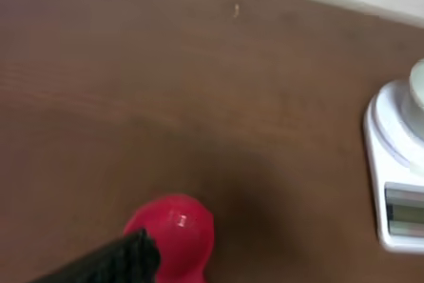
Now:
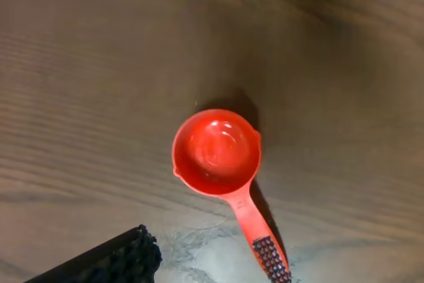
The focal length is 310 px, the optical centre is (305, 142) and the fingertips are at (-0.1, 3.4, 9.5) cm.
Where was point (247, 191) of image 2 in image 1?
[198, 277]
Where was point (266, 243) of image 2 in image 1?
out of view
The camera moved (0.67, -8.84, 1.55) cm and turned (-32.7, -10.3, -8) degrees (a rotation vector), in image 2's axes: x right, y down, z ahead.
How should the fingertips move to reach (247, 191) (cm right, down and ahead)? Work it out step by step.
Same point in image 1: (198, 277)
Lens distortion: small
Corrected for the turn = (198, 277) rotated by (32.7, 10.3, 8) degrees = (259, 80)
Shift in y = 80 - 191 = -111 px
Pixels from centre = 80 - 142 = -62 px
Depth = (focal length * move down - pixels from centre * move ahead) / shift = (310 * (-8.84) - (-62) * 1.55) / (-111) = (-2740.4 - (-96.1)) / (-111) = -2644.3 / (-111) = 23.8 cm
Right of the camera = (x - centre x) * depth / focal length = (247 - 305) * 23.8 / 310 = -4.5 cm
Down from the camera = (y - centre y) * depth / focal length = (191 - 142) * 23.8 / 310 = 3.8 cm
Offset = (right, down, depth) - fingertips = (-4.5, 3.8, 23.8) - (-0.1, 3.4, 9.5) = (-4.4, 0.4, 14.3) cm
Would the fingertips close on that exact spot? no
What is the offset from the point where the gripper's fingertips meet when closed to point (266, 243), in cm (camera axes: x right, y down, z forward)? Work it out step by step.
Same point in image 1: out of view, so can't triangulate
Depth ~ 24.5 cm
Right of the camera = (x - centre x) * depth / focal length = (266 - 305) * 24.5 / 310 = -3.1 cm
Down from the camera = (y - centre y) * depth / focal length = (243 - 142) * 24.5 / 310 = 8.0 cm
Offset = (right, down, depth) - fingertips = (-3.1, 8.0, 24.5) - (-0.1, 3.4, 9.5) = (-3.0, 4.6, 15.0) cm
Would the fingertips close on that exact spot? no
